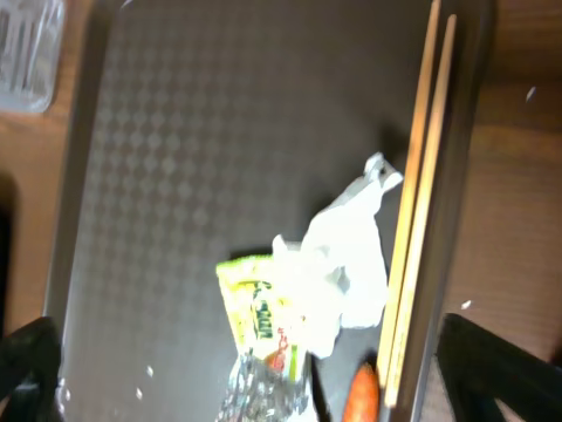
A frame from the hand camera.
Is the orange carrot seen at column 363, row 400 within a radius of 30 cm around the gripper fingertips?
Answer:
yep
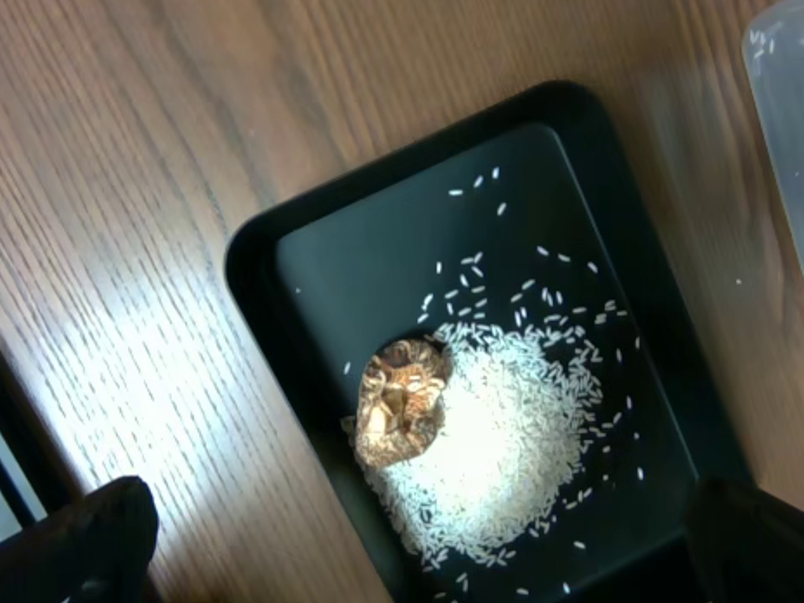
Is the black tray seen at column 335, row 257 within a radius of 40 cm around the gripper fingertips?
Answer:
yep
